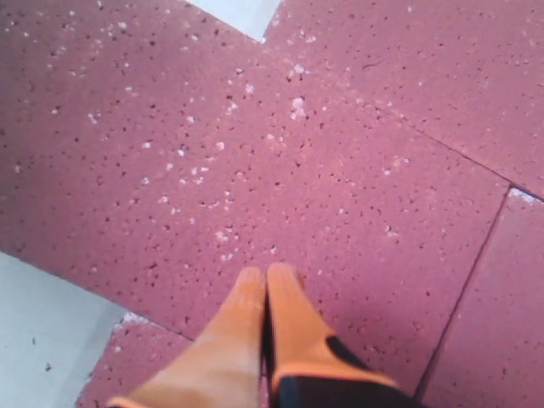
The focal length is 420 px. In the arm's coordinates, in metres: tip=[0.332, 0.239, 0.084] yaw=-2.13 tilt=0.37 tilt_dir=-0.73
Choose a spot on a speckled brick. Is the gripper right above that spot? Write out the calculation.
Speckled brick: pixel (490, 365)
Going straight down, the gripper lands at: (258, 267)
Gap right in the picture ~ 0.097 m
Gap up in the picture ~ -0.041 m
Picture right, in the arm's axes = (cos(yaw), sin(yaw)) = (cos(-2.13), sin(-2.13)) = (-0.531, -0.848)
Picture up, in the arm's axes = (-sin(yaw), cos(yaw)) = (0.848, -0.531)
Move = gap right * picture right + gap up * picture up = 0.097 * (-0.531, -0.848) + (-0.041) * (0.848, -0.531) = (-0.086, -0.060) m
New position = tip + move = (0.332, 0.239) + (-0.086, -0.060) = (0.246, 0.179) m
Distance to move = sqrt((-0.086)**2 + (-0.060)**2) = 0.105 m
Lined up (within 0.02 m)? 0.105 >= 0.02, so no
